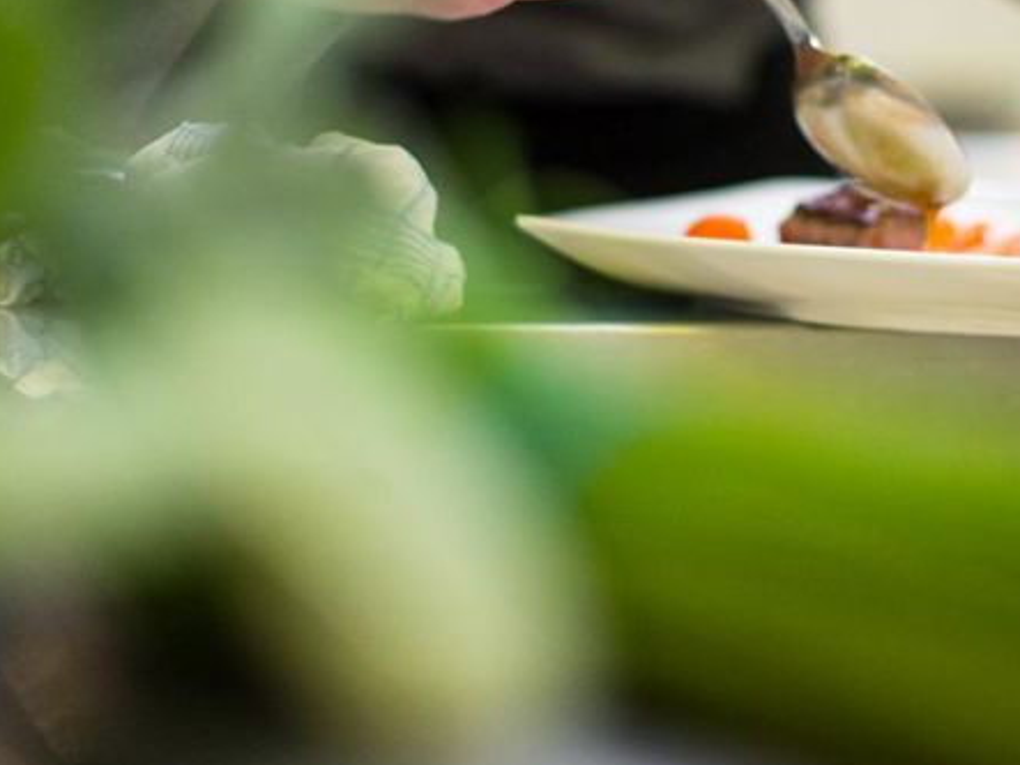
- Which object, the spot at pixel [993, 489] or the white rectangular plate, has more distance to the camera?
- The white rectangular plate.
- Check whether the distance from the camera to the metal spoon exceeds 220 cm. (yes/no)
- No.
- farther from camera: the piece of meat at [855, 222] than the spot at pixel [367, 475]? (yes/no)
- Yes.
- What distance is the spot at pixel [678, 97] from the camera at?
- Approximately 151.7 cm.
- What's the distance to the spot at pixel [261, 392] from the camera position?
- Approximately 52.2 cm.
- Based on this photo, what's the distance between the piece of meat at [855, 222] and the white rectangular plate at [1005, 282]?
- Approximately 8.6 cm.
